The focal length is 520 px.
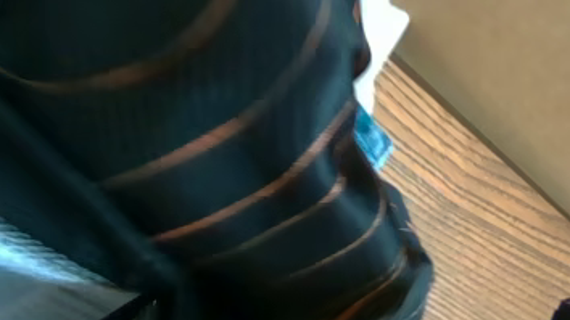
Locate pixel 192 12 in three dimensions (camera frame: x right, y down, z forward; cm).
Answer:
(-1.4, -2.3, 8.2)

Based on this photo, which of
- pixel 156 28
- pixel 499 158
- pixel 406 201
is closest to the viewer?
pixel 156 28

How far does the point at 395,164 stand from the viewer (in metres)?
0.293

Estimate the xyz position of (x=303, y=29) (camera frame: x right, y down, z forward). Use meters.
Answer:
(0.003, -0.020, 0.080)

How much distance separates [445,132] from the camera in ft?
1.011

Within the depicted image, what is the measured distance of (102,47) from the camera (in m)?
0.084

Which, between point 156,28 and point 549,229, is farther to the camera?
point 549,229

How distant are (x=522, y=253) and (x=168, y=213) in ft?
0.971

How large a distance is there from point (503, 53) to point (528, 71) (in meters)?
0.016

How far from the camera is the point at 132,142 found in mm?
85

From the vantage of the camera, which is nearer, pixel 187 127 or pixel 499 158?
pixel 187 127

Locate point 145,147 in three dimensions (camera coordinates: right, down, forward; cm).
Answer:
(-2.1, -0.2, 8.5)

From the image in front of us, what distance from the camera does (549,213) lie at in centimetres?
33.8

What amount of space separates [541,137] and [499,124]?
0.026 metres

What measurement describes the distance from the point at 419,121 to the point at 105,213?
23.9 cm

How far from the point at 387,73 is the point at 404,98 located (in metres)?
0.019

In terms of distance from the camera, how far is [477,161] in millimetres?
316

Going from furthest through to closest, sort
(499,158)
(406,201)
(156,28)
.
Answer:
(499,158) → (406,201) → (156,28)

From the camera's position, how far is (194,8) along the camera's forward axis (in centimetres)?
8.2

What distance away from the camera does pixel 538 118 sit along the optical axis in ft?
0.905

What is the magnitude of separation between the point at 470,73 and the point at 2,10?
0.243 metres

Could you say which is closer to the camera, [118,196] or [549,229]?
[118,196]

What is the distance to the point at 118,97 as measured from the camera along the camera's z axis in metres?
0.084
